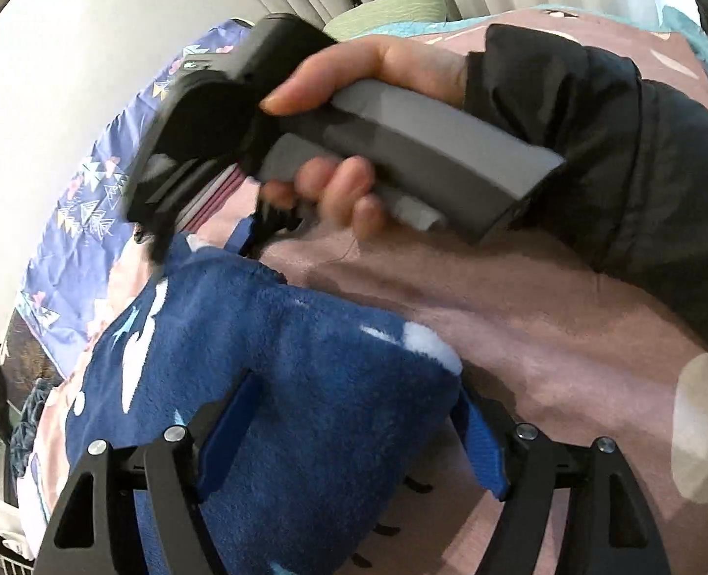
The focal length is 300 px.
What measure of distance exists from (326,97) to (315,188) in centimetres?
3.8

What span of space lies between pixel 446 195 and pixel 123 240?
1077 mm

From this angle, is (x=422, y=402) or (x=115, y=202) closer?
(x=422, y=402)

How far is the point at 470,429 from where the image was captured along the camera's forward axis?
0.09 metres

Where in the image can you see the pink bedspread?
(578, 348)

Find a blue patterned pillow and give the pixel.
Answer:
(92, 181)

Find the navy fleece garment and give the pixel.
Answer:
[284, 382]

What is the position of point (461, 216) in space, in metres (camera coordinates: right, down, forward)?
(0.033, -0.022, 0.088)

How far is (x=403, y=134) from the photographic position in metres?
0.09

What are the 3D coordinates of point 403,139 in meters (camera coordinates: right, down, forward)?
(0.016, -0.049, 0.091)

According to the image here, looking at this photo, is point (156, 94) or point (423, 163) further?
point (156, 94)

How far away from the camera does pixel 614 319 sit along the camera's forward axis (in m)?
0.09

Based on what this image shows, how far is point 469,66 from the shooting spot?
0.08 metres

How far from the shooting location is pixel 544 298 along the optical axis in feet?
0.38

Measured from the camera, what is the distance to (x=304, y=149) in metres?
0.12

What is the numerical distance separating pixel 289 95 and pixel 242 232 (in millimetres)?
139

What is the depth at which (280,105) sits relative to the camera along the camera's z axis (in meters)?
0.10

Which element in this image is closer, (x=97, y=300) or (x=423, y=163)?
(x=423, y=163)

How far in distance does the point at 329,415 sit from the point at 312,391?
1.1 centimetres

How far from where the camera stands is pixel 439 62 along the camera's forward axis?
0.09m
